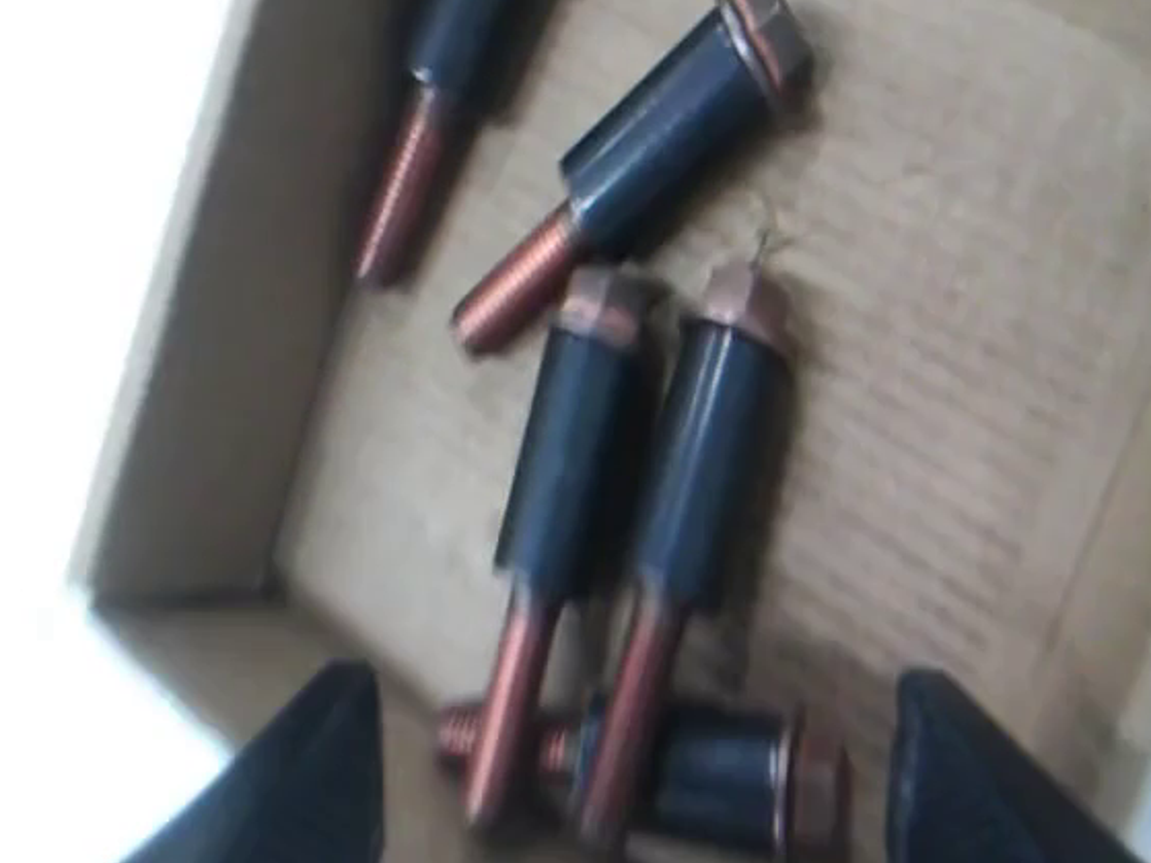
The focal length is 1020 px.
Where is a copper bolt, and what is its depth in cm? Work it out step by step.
Location: (421, 147)
Edge pixels: (374, 283), (438, 91)
Size in the image = √((438 − 374)² + (283 − 91)²) = 202 px
Actual size ≈ 3.9 cm
Depth = focal length × actual size ÷ size in the image = 1020 × 3.9 ÷ 202 = 19.7 cm
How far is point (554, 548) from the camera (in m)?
0.175
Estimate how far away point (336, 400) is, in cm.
21.2
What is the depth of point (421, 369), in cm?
20.5
